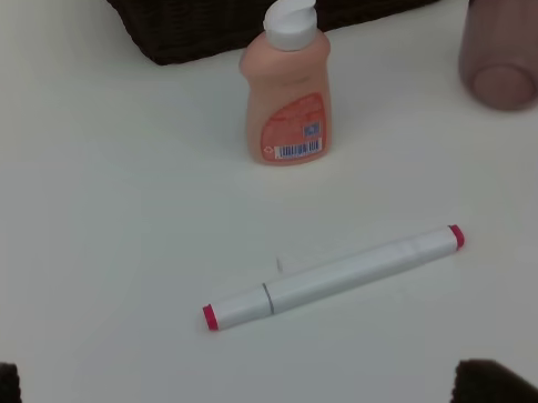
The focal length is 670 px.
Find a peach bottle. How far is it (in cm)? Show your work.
Location: (286, 93)
Edge pixels: (246, 79), (327, 78)
Size in pixels = √((327 - 246)² + (79 - 78)²) = 81 px
Physical size ≈ 4.8 cm
Distance = focal length × physical size / size in pixels = 670 × 4.8 / 81 = 39.7 cm
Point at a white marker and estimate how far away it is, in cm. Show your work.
Location: (335, 278)
Edge pixels: (206, 320), (461, 234)
Size in pixels = √((461 - 206)² + (320 - 234)²) = 269 px
Physical size ≈ 15.6 cm
Distance = focal length × physical size / size in pixels = 670 × 15.6 / 269 = 38.9 cm
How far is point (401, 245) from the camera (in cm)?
39.3
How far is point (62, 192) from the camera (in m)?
0.45
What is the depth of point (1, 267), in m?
0.42
